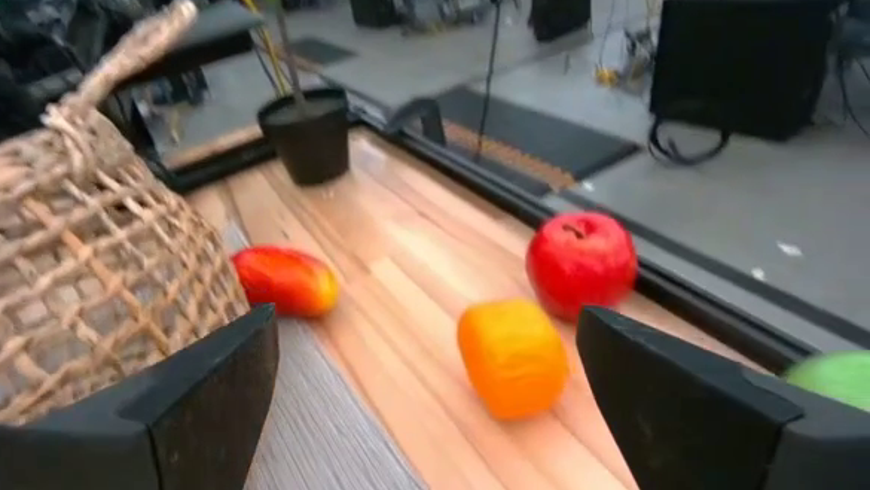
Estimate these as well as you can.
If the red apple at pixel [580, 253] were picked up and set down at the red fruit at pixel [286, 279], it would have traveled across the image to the left.
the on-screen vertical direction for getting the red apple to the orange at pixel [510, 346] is down
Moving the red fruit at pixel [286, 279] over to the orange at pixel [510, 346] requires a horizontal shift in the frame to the right.
